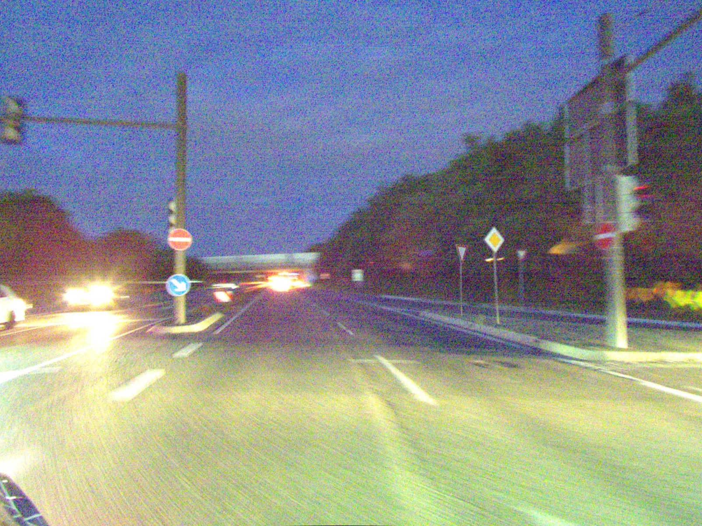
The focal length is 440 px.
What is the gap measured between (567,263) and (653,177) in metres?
21.6

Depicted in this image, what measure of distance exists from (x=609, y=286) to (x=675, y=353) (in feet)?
60.5

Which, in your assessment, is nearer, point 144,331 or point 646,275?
point 144,331

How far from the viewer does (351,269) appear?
251 feet

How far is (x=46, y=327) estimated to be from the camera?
1486cm

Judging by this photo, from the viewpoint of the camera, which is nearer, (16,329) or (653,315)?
(16,329)

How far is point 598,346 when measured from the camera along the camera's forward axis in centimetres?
949

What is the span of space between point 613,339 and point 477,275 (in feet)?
69.5

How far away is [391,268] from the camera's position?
5664 centimetres

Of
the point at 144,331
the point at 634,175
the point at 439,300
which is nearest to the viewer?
the point at 634,175

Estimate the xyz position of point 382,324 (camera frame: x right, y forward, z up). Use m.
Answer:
(1.11, 15.34, -2.09)

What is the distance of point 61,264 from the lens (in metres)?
47.0

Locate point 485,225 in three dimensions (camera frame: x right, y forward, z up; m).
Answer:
(10.46, 34.33, 2.82)

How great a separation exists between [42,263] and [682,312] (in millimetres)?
51450

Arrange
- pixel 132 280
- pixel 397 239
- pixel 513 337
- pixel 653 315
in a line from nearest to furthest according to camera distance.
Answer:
pixel 513 337 → pixel 653 315 → pixel 397 239 → pixel 132 280

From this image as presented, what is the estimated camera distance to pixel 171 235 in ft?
40.1

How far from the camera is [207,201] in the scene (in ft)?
41.2

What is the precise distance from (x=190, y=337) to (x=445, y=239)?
1140 inches

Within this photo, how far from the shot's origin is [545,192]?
32.9 m

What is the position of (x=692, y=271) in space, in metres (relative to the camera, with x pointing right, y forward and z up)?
(16.57, 21.53, -0.38)

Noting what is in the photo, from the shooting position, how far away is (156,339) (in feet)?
38.1

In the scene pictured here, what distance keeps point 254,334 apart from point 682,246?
21.3 m

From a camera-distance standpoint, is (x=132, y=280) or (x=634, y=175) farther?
(x=132, y=280)
